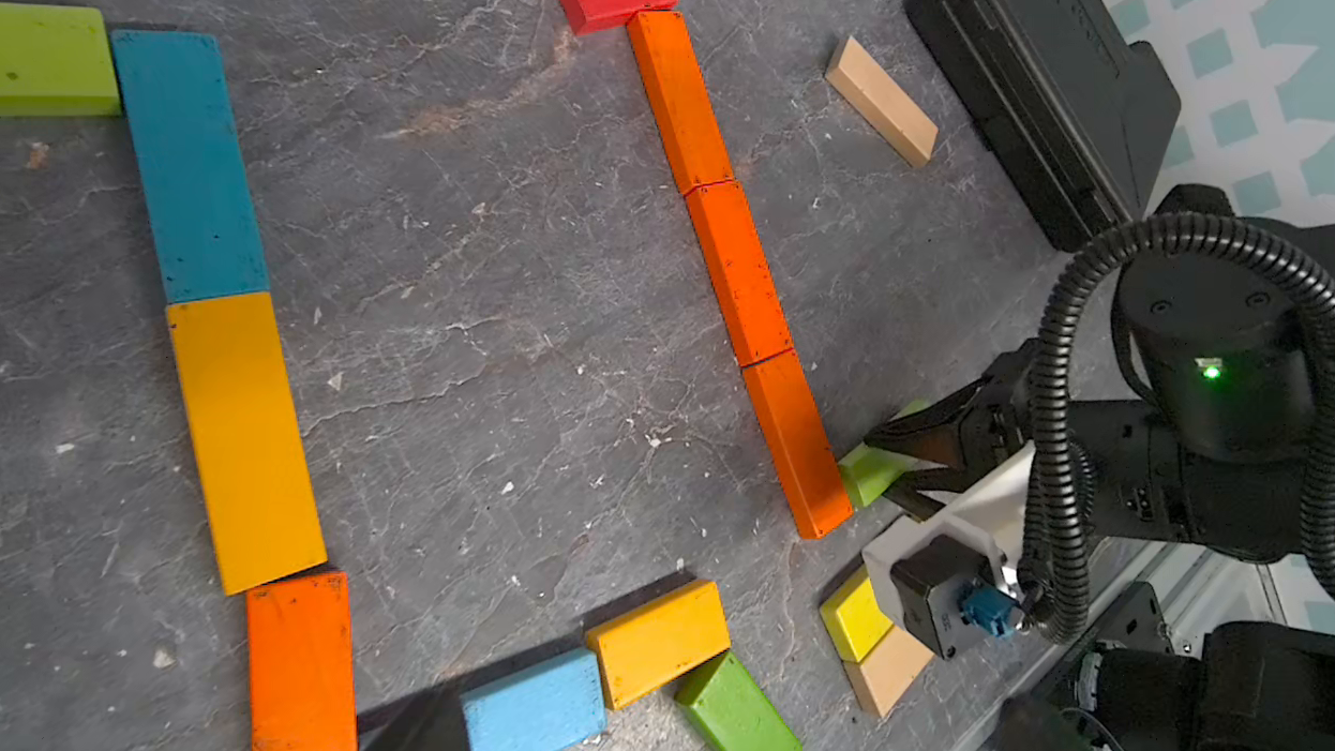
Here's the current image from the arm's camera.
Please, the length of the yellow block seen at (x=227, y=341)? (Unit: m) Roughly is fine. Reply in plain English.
The object referred to as the yellow block seen at (x=227, y=341) is roughly 0.09 meters long.
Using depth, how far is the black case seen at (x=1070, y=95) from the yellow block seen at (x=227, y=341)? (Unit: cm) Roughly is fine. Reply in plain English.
The distance separating the black case seen at (x=1070, y=95) and the yellow block seen at (x=227, y=341) is roughly 52 centimeters.
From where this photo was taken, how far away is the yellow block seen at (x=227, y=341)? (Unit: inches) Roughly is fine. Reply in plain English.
From the viewpoint of this photo, the yellow block seen at (x=227, y=341) is 9 inches away.
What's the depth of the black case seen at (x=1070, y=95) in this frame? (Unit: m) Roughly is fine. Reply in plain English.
Seen from the camera, the black case seen at (x=1070, y=95) lies at a depth of 0.51 meters.
